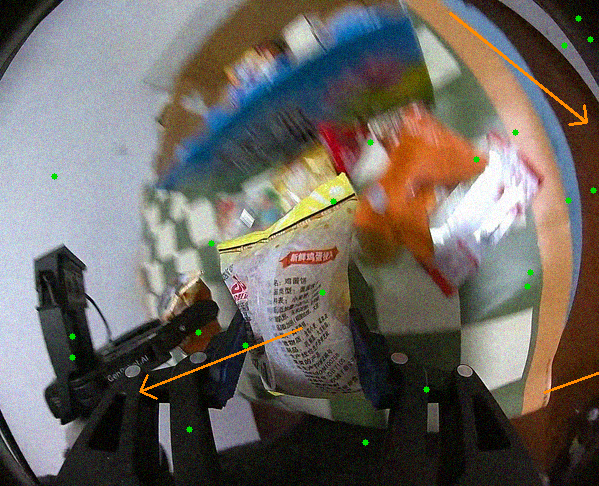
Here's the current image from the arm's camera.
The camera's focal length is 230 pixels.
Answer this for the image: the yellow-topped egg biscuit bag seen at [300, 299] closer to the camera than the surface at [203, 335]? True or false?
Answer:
True
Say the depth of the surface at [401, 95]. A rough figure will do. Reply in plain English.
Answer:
Relative to the camera, the surface at [401, 95] sits at a depth of 5 in.
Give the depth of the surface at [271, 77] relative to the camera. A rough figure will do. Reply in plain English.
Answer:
In camera coordinates, the surface at [271, 77] has a depth of 5 in.
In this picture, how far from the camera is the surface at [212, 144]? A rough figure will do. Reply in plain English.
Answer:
In camera coordinates, the surface at [212, 144] has a depth of 7 in.
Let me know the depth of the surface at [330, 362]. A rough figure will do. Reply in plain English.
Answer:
Looking through the camera, the surface at [330, 362] is about 4 in away.
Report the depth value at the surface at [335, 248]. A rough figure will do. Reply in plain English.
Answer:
The estimated depth of the surface at [335, 248] from the camera is 4 in.
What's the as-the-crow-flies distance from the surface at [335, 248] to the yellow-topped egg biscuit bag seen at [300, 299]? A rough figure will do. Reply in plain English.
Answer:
The actual distance between the surface at [335, 248] and the yellow-topped egg biscuit bag seen at [300, 299] is close to 1 in.
